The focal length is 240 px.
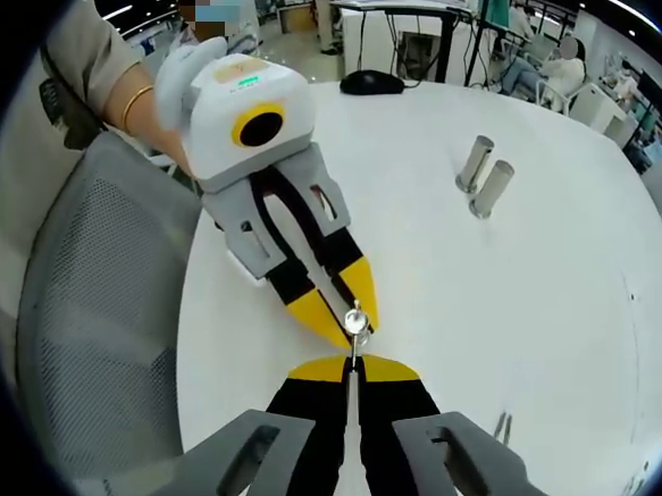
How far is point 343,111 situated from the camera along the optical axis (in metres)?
0.320

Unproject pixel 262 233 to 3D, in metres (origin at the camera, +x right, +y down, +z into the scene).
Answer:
(-0.039, -0.008, 0.133)

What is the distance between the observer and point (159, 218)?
21.4 centimetres

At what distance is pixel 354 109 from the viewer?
1.053ft

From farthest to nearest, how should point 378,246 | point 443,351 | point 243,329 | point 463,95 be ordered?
point 463,95, point 378,246, point 243,329, point 443,351

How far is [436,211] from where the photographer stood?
0.720ft

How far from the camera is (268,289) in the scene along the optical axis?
0.198 meters

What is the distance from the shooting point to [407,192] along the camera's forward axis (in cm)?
23.4

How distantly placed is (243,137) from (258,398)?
0.177 metres

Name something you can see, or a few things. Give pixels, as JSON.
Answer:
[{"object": "cotter pin", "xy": [358, 339]}]

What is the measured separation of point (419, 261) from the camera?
0.644 ft

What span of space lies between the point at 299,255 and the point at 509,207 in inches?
9.19

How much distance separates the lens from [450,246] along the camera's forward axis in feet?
0.655

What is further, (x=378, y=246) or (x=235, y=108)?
(x=378, y=246)

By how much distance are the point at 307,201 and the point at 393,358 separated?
127 millimetres

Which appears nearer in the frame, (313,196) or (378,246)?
(313,196)

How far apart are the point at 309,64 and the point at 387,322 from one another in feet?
10.519

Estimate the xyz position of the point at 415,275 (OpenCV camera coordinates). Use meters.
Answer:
(0.070, 0.023, 0.191)
